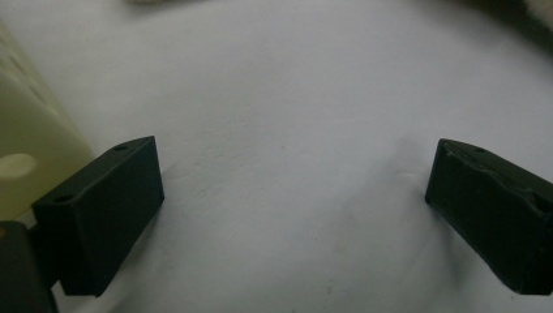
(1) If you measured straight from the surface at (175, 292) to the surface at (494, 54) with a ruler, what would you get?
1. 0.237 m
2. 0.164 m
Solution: 2.
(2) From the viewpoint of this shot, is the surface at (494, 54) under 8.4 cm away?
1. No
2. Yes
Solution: 1.
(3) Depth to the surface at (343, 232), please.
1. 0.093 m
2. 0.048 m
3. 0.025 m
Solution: 1.
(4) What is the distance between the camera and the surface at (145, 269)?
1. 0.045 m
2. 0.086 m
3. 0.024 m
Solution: 2.
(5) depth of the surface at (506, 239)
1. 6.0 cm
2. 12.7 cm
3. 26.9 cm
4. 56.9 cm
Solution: 1.
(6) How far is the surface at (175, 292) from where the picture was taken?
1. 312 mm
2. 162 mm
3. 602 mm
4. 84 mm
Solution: 4.
